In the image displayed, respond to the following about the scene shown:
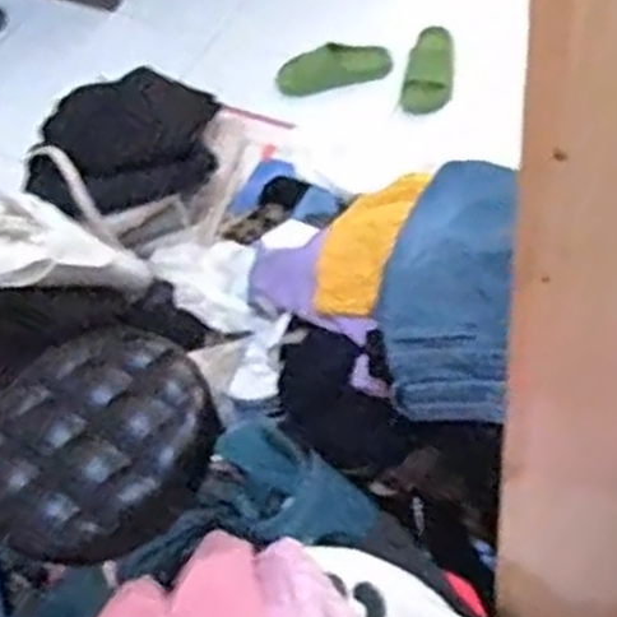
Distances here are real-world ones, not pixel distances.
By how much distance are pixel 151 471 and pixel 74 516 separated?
0.106 meters

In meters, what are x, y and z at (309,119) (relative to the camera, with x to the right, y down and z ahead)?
(0.002, -0.395, 1.904)

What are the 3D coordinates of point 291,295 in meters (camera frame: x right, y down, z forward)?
(-0.026, -0.025, 1.497)

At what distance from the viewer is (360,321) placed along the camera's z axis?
127.3 centimetres

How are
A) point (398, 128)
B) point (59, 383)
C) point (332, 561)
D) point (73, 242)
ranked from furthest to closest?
1. point (398, 128)
2. point (73, 242)
3. point (59, 383)
4. point (332, 561)

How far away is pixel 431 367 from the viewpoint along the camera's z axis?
123.0 centimetres

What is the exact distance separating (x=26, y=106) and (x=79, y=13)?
26.5 cm

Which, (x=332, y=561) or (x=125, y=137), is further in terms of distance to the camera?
(x=125, y=137)

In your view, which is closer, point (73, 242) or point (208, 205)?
point (73, 242)

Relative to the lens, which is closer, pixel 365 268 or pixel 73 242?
pixel 365 268

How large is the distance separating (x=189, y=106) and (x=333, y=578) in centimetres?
104.9

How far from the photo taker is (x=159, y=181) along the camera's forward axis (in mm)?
1688

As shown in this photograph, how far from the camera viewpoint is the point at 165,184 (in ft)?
5.521

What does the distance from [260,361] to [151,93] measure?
0.577 meters

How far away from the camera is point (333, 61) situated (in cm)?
192.6

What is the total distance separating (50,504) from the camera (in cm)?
120.6

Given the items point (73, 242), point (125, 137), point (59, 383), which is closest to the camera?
point (59, 383)

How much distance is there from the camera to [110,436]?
122.5 cm

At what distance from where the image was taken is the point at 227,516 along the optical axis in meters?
1.382

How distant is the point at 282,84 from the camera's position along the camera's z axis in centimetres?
191.2

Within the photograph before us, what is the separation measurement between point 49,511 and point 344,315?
44.6 cm

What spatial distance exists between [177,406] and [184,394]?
0.060ft

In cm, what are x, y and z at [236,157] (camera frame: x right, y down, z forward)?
(-13.7, -29.3, 177.8)
